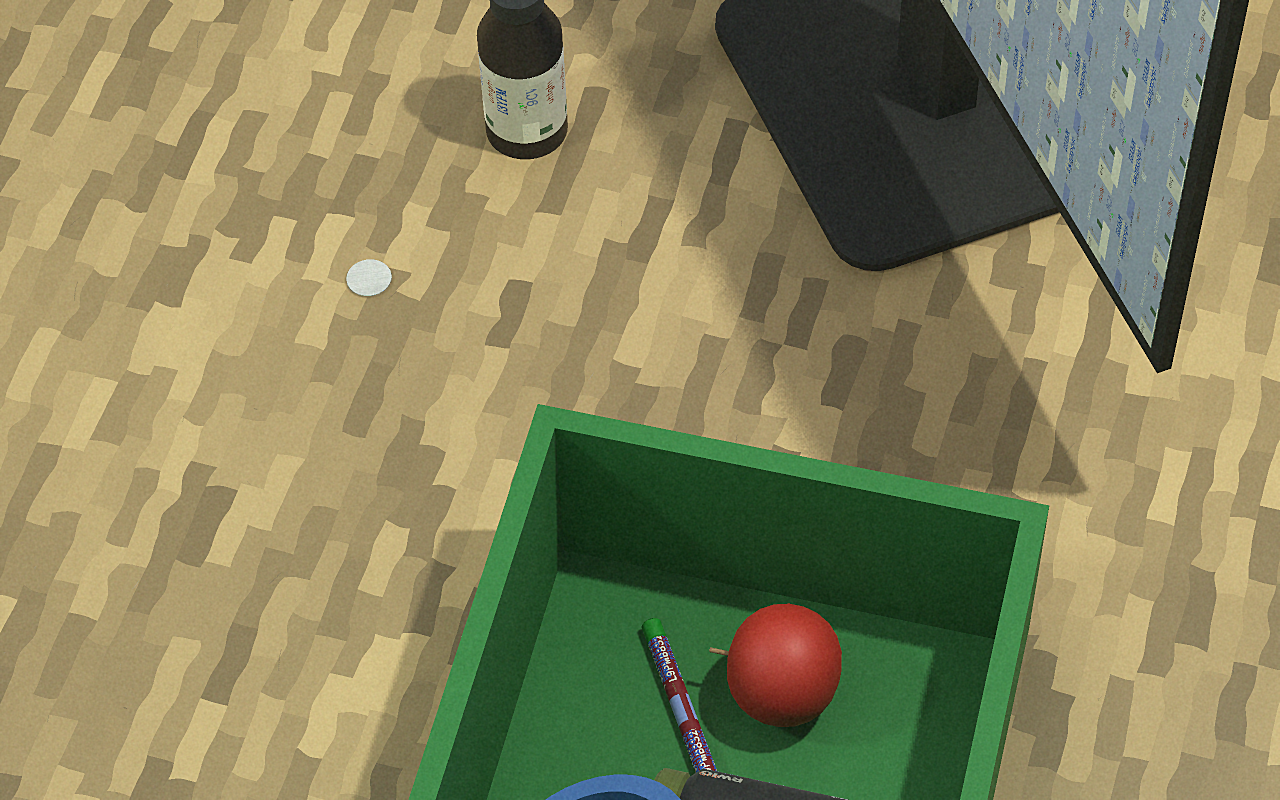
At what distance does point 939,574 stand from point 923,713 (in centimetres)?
7.4

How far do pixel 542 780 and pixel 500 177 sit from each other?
39.3 centimetres

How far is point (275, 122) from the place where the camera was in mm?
1827

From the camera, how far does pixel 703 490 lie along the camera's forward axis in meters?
1.571

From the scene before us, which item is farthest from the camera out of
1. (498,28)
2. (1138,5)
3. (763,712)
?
(498,28)

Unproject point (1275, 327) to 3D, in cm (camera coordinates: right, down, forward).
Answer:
(35.3, -4.0, 173.0)

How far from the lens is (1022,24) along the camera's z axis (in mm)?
1592

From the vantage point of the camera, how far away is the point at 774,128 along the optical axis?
1.805 m

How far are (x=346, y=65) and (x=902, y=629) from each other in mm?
500

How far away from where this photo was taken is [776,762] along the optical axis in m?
1.581

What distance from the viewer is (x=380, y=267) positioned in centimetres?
176.4

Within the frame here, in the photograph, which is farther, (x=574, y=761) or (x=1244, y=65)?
(x=1244, y=65)

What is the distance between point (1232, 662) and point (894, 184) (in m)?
0.348

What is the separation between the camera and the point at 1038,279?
5.748 ft

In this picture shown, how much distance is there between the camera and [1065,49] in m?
1.546

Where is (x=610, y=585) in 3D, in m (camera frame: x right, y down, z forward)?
(-0.016, 0.098, 1.641)

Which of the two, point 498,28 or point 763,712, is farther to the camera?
point 498,28
